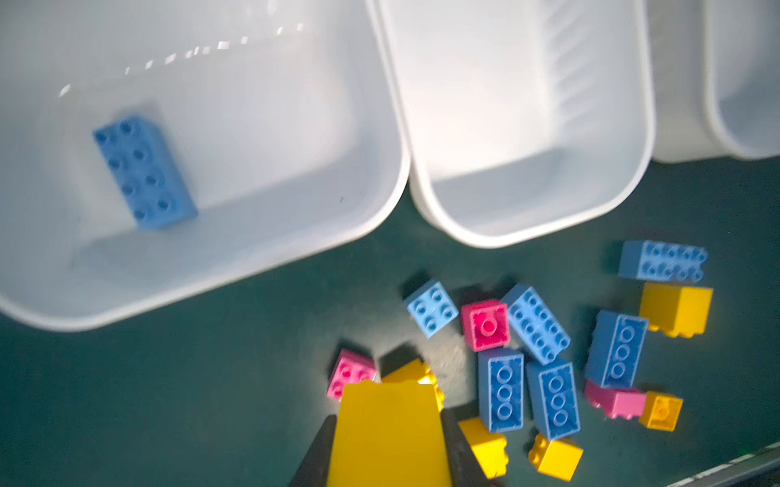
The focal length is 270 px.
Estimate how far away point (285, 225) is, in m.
0.215
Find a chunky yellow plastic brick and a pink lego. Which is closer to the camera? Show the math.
Chunky yellow plastic brick: at (662, 406), depth ~ 27.4 cm
Pink lego: at (486, 325), depth ~ 23.5 cm
Comparison: 23.5 < 27.4
Answer: pink lego
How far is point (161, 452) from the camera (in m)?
0.226
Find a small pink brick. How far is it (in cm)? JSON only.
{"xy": [356, 369], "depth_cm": 22.1}
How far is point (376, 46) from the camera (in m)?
0.151
